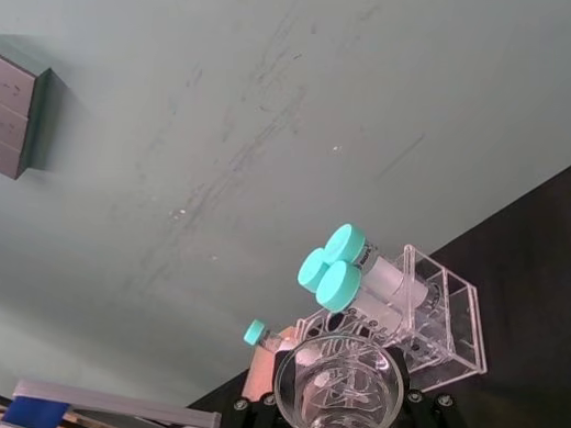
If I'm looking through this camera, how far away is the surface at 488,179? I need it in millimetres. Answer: 668 millimetres.
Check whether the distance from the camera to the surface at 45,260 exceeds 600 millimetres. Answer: Yes.
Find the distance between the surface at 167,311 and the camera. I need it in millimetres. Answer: 1147 millimetres.
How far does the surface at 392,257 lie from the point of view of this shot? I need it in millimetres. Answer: 831 millimetres.
